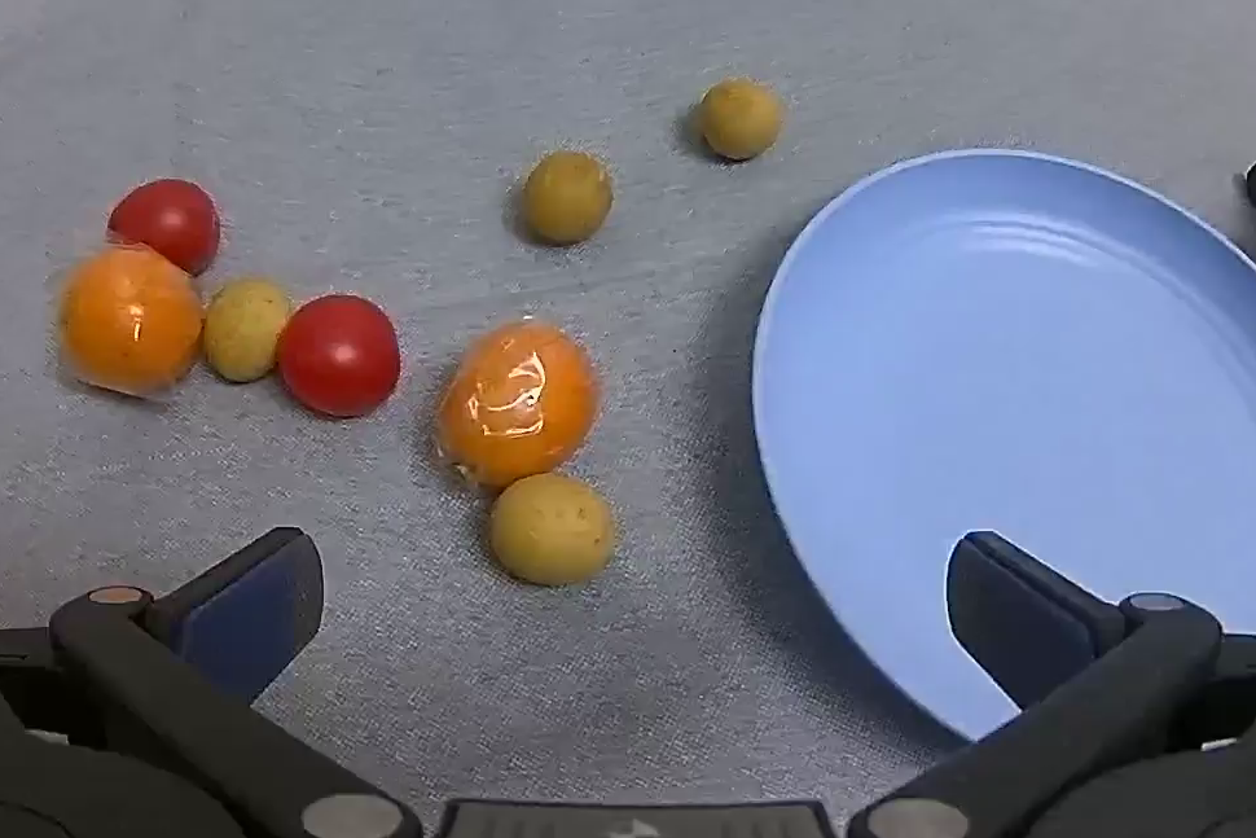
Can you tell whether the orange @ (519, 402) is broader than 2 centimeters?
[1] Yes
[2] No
[1]
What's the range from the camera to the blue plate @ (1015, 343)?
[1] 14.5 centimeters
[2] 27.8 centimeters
[2]
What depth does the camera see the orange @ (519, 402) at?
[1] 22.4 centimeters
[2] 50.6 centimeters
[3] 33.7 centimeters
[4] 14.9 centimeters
[1]
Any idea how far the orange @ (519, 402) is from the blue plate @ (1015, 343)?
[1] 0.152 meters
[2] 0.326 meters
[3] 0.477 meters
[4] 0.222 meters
[1]
